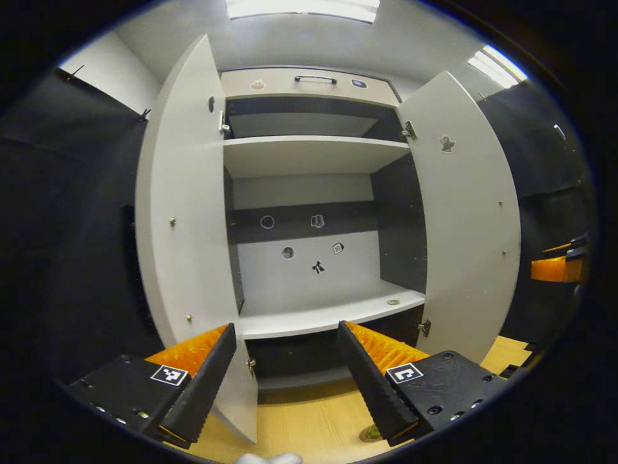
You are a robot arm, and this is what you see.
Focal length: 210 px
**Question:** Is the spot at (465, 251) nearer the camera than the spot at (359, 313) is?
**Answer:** Yes.

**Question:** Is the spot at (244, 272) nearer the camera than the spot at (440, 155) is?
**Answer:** No.

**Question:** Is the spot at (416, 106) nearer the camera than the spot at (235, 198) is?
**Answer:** Yes.

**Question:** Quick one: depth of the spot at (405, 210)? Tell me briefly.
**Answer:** The spot at (405, 210) appears at a camera distance of 54.1 centimetres.

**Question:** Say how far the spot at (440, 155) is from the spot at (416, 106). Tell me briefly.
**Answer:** Measured in 3D, the distance from the spot at (440, 155) to the spot at (416, 106) is 16.3 centimetres.

